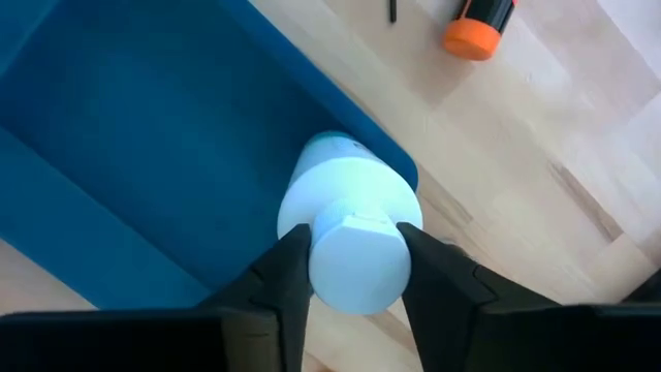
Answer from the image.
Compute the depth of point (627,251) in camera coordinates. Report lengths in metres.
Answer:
Around 0.267 metres.
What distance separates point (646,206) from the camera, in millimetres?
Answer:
Looks like 260 millimetres.
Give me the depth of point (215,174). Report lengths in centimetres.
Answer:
Somewhere near 24.6 centimetres.
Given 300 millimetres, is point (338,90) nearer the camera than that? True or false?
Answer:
True.
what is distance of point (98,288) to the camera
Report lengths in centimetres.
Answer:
About 19.9 centimetres.
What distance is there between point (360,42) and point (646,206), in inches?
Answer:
Roughly 10.0 inches in a straight line.
